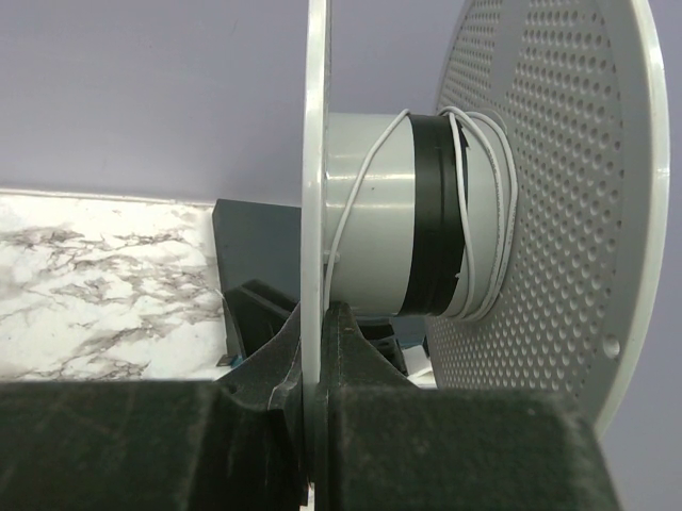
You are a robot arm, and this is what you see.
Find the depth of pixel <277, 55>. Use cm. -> Seen from the camera, pixel <277, 55> lies at a depth of 57 centimetres.
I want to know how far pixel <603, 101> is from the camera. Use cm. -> The distance between the lens and pixel <603, 101> is 10 centimetres.
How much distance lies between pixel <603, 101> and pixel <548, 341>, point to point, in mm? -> The actual distance between pixel <603, 101> and pixel <548, 341> is close to 62 millimetres.
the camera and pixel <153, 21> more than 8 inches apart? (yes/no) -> Yes
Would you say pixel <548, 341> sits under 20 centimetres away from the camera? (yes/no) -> Yes
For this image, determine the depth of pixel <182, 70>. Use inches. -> The distance between the lens and pixel <182, 70> is 21 inches.
